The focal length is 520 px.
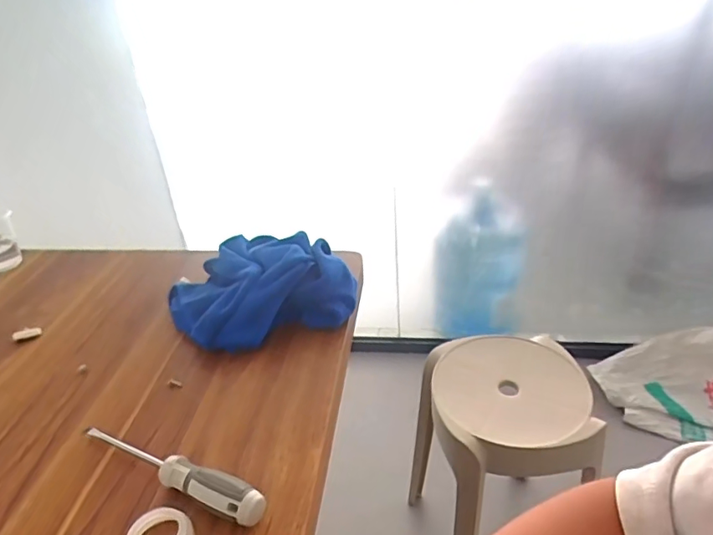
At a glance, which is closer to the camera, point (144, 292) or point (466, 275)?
point (144, 292)

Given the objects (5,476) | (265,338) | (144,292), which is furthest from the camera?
(144,292)

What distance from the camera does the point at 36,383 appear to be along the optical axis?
1.687 ft

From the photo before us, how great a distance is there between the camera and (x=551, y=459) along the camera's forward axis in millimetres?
746

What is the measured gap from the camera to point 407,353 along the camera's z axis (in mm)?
1557

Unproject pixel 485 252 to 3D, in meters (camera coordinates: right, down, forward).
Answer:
(0.345, -0.041, 1.379)

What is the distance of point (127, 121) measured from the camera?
1.415 metres

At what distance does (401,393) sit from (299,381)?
0.965 meters

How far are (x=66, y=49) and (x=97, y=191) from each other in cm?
36.9

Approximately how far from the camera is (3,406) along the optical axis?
489 millimetres

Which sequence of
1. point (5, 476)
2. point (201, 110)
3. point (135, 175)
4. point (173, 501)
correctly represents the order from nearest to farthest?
1. point (173, 501)
2. point (5, 476)
3. point (201, 110)
4. point (135, 175)

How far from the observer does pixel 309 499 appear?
0.384 m

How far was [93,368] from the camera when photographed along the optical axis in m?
0.530

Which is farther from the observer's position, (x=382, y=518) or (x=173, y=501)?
(x=382, y=518)

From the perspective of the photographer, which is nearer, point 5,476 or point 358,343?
point 5,476

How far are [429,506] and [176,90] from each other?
117.8 cm

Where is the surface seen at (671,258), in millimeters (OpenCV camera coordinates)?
(835, -23, 1371)

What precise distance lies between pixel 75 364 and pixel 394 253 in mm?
1298

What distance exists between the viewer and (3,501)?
0.404 metres

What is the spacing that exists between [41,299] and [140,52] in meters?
0.880

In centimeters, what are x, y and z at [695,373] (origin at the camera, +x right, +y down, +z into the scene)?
(87.8, 27.4, 133.7)

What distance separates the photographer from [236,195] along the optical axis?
153.7cm

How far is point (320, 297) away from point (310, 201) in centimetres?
108.2
